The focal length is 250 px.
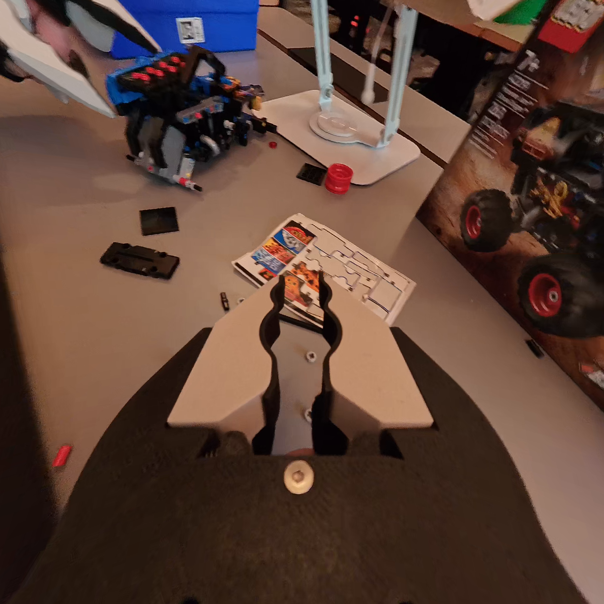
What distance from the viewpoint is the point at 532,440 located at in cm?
18.8

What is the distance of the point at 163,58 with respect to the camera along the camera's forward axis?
231 mm

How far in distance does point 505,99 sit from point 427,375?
0.815 ft

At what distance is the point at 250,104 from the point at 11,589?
16.24 inches

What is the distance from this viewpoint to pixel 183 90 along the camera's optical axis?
230mm

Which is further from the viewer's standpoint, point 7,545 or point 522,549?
point 7,545

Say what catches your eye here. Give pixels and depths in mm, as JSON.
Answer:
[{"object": "black panel", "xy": [140, 260], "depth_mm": 214}, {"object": "red wheel hub", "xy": [338, 178], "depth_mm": 291}, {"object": "sticker sheet", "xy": [343, 271], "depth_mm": 247}]

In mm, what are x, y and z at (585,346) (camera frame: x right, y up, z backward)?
(227, -36, -203)

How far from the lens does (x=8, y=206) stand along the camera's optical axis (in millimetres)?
230

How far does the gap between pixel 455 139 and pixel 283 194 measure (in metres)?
0.344

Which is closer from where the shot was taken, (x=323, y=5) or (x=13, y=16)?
(x=13, y=16)

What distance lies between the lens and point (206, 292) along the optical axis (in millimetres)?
214

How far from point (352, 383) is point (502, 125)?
0.842 ft

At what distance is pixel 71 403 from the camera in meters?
0.160

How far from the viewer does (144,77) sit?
0.666 feet

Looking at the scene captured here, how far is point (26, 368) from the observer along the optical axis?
0.546 ft

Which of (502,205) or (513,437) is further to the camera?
(502,205)

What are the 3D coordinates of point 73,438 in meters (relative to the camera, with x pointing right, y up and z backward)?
(-0.136, -0.081, -0.151)
